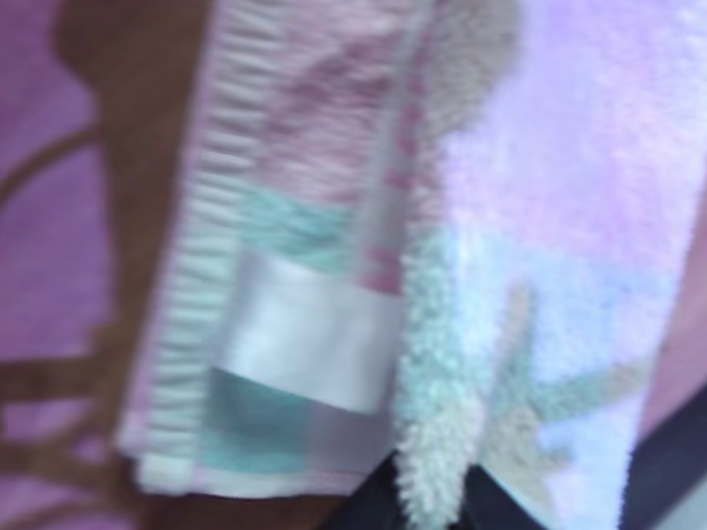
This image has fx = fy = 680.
How far from the camera would you say point (140, 464) is? -> about 18.5 cm
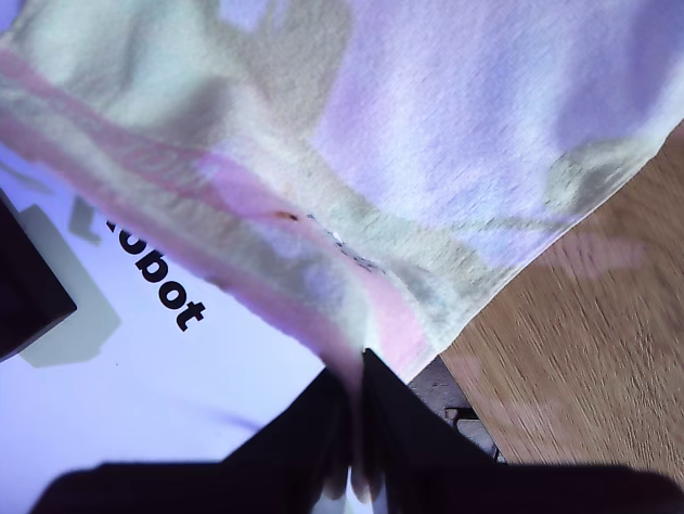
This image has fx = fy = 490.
How far from the camera would you say the white board located at (191, 377) is? -> about 26.5 cm
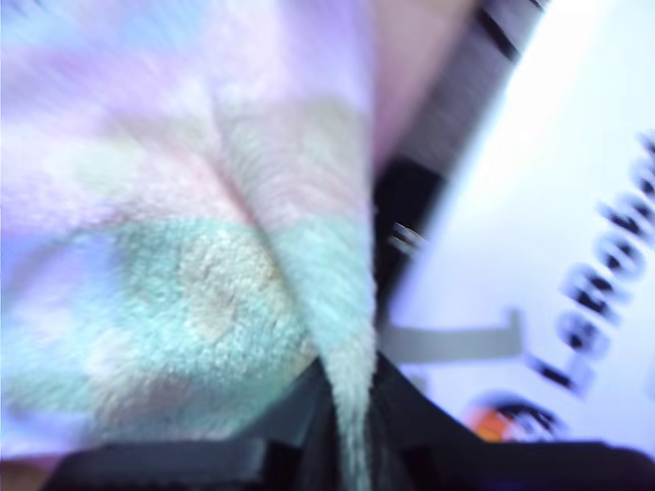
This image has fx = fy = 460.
How far from the camera would you say the tea towel located at (206, 277) is? -> about 16.1 cm
